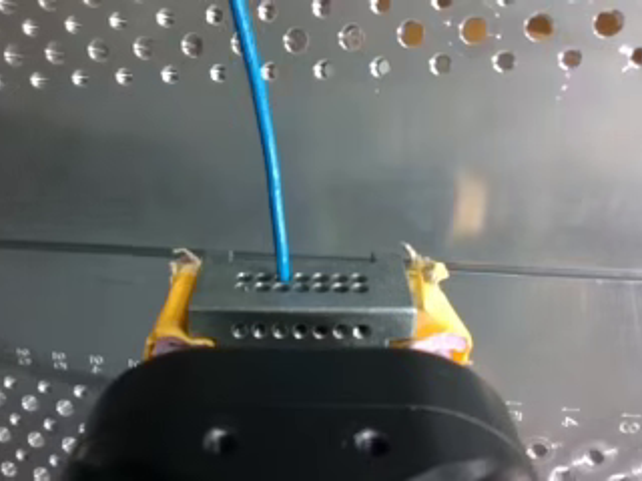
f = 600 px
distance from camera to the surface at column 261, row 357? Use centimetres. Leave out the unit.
8.5
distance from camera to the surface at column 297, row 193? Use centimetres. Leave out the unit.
25.1
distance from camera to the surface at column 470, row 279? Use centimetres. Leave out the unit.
23.9
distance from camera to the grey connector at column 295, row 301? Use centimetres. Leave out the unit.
11.1
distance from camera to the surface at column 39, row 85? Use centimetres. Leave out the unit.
27.1
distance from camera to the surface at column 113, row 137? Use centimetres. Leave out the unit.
26.7
